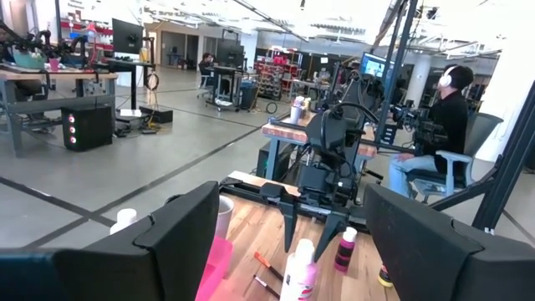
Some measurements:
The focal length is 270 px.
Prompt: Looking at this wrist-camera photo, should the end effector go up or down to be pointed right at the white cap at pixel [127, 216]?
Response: Down.

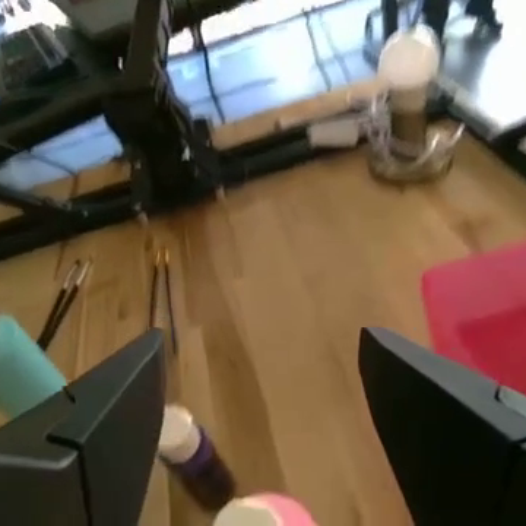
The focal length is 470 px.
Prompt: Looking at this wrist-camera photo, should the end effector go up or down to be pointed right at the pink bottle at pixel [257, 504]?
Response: Down.

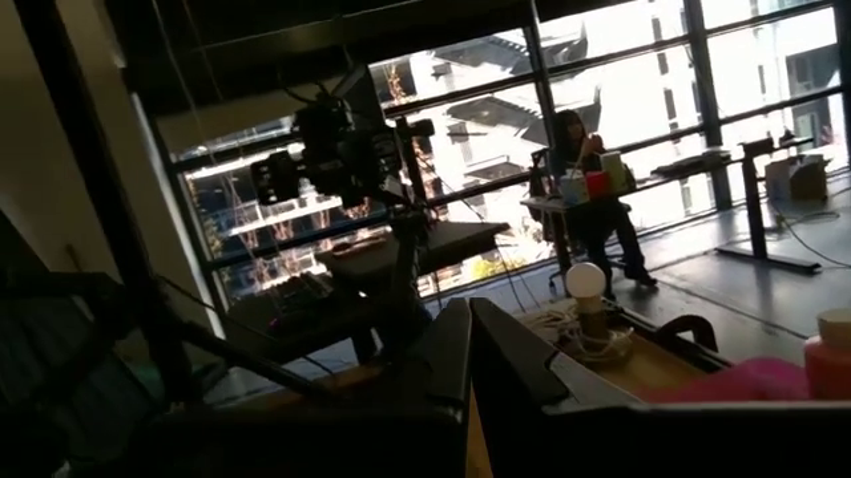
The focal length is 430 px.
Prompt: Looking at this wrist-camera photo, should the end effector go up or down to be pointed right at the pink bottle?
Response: Down.

